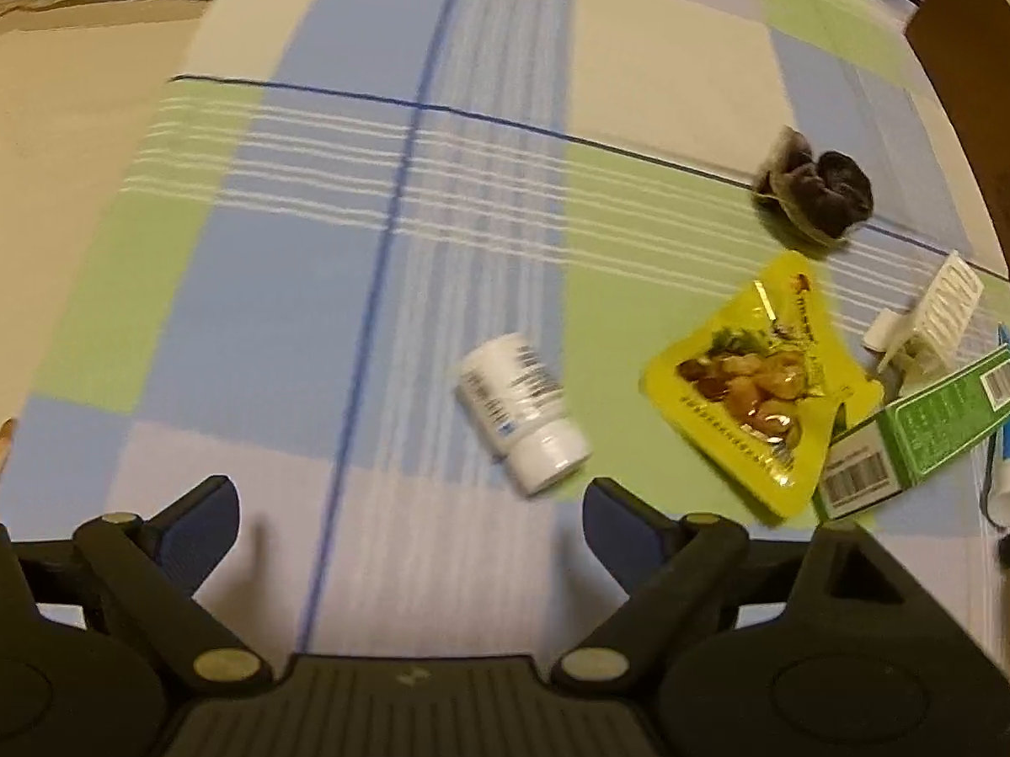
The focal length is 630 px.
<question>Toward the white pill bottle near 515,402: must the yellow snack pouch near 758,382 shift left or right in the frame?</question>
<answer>left</answer>
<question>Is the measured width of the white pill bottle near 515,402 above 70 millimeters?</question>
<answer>no</answer>
